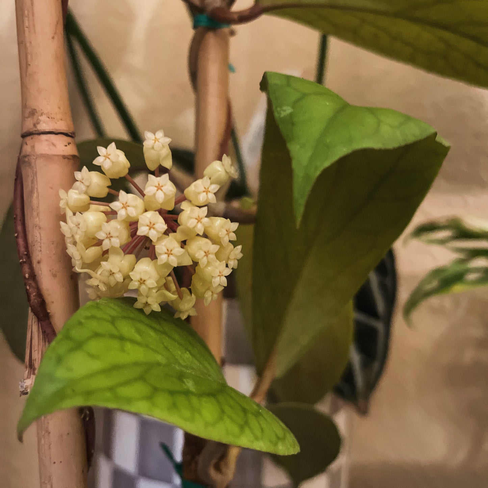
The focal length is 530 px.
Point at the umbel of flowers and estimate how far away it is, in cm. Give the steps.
Pixel: (150, 231)
Edges: (61, 190), (229, 272)
Span in the image = sqrt((229 - 61)**2 + (272 - 190)**2) = 187 px
Real span ~ 5.0 cm
Depth = focal length * real span / span in the image = 530 * 5.0 / 187 = 14.2 cm
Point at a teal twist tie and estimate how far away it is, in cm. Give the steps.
Pixel: (208, 22)
Edges: (193, 19), (230, 26)
Span in the image = sqrt((230 - 193)**2 + (26 - 19)**2) = 38 px
Real span ~ 1.2 cm
Depth = focal length * real span / span in the image = 530 * 1.2 / 38 = 16.7 cm
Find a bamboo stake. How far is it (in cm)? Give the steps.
Pixel: (203, 157)
Edges: (199, 481), (213, 30)
Span in the image = sqrt((213 - 199)**2 + (481 - 30)**2) = 451 px
Real span ~ 14.8 cm
Depth = focal length * real span / span in the image = 530 * 14.8 / 451 = 17.4 cm
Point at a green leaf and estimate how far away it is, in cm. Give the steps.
Pixel: (328, 214)
Edges: (259, 368), (371, 109)
Span in the image = sqrt((371 - 259)**2 + (368 - 109)**2) = 282 px
Real span ~ 9.3 cm
Depth = focal length * real span / span in the image = 530 * 9.3 / 282 = 17.5 cm
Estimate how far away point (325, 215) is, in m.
0.175
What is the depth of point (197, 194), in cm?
14.4
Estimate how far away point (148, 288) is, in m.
0.139
